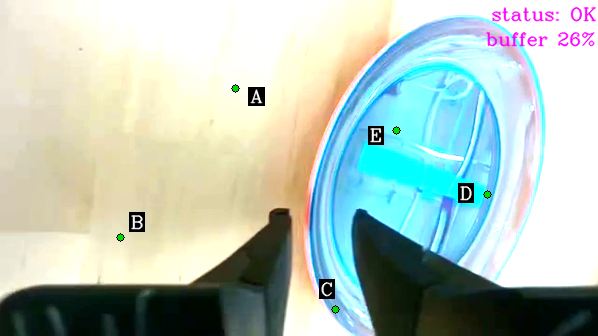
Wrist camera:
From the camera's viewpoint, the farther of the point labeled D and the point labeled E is the point labeled D.
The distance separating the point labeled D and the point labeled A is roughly 6.3in.
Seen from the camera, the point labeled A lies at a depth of 3.9in.
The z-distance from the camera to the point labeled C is 5.3in.
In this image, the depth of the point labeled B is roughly 3.6in.
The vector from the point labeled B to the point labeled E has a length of 4.5in.
